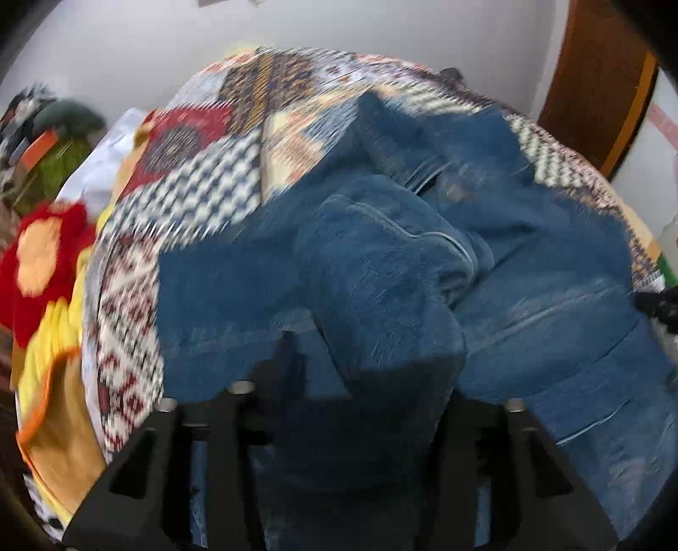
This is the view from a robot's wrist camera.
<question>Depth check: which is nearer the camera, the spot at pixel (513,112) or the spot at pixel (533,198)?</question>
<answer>The spot at pixel (533,198).</answer>
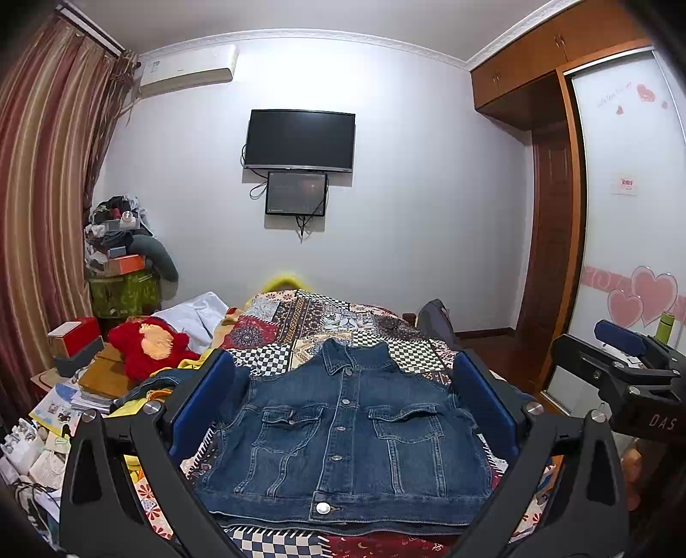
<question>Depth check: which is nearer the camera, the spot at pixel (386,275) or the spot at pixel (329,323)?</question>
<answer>The spot at pixel (329,323).</answer>
